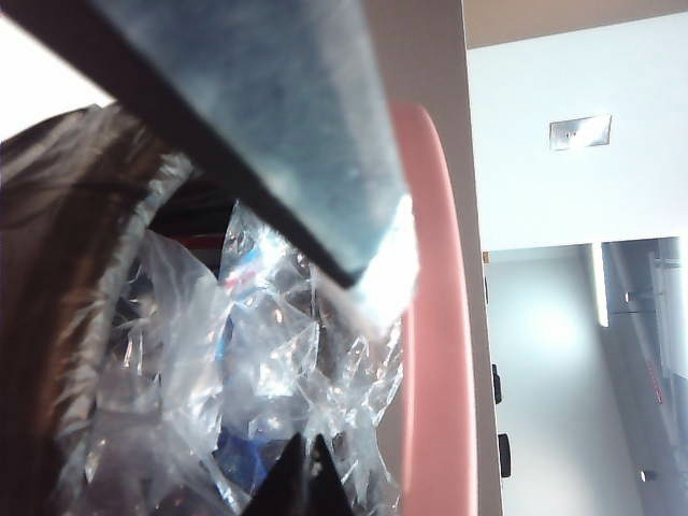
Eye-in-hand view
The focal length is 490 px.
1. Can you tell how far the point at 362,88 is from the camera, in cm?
7.0
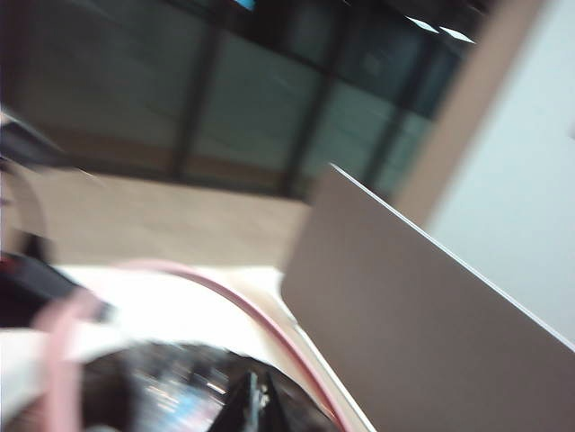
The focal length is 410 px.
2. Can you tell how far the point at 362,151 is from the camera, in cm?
400.3
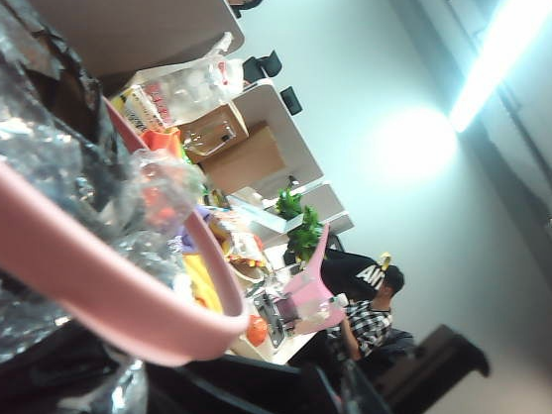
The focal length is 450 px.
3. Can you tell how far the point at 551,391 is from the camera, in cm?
449.7
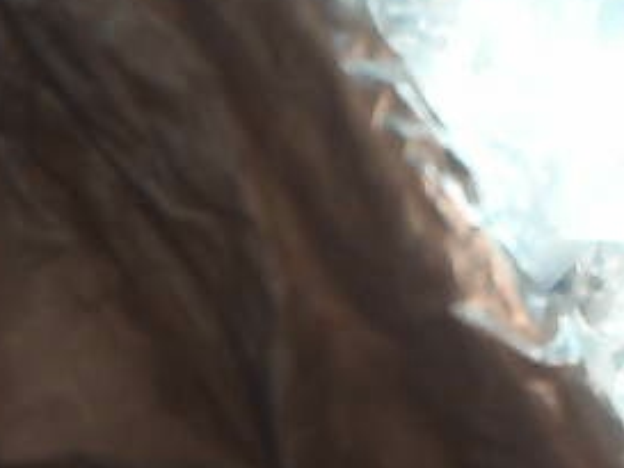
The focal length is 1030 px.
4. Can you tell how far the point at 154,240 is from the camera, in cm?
10.5
